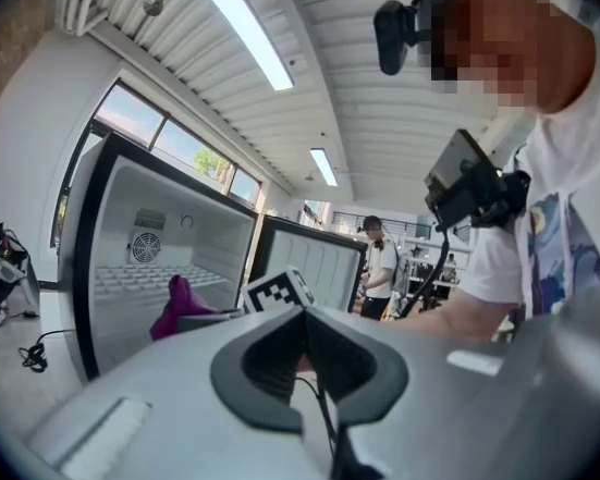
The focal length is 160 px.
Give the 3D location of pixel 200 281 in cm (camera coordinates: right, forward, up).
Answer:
(-23.8, 35.7, -10.3)

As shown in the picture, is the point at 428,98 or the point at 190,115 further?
the point at 190,115

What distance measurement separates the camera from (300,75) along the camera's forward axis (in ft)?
3.881

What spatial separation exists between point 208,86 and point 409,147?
2.779 metres

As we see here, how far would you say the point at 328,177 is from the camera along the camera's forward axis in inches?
106.22

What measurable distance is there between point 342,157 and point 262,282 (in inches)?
97.91

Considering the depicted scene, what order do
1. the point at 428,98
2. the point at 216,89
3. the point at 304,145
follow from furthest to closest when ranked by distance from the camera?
the point at 304,145 → the point at 216,89 → the point at 428,98

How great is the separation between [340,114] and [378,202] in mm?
2524

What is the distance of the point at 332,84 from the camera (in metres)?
1.189

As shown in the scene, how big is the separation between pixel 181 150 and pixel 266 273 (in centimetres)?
277.1

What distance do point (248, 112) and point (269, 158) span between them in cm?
131.7

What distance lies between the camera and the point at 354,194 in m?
3.911

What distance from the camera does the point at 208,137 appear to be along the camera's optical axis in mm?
2205

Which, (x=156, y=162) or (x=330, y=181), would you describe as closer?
(x=156, y=162)

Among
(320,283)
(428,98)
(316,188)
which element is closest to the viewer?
(320,283)

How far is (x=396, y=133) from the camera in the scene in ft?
5.341

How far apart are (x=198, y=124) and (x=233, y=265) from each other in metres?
2.629

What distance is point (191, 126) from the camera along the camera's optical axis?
1912 millimetres

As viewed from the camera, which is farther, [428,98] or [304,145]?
[304,145]

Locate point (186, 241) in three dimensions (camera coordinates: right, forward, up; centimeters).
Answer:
(-34.3, 44.0, -0.8)

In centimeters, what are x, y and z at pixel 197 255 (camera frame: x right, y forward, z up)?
(-32.3, 46.9, -5.2)

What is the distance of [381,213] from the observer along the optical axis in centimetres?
392.1

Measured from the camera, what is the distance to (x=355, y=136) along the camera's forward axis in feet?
6.320
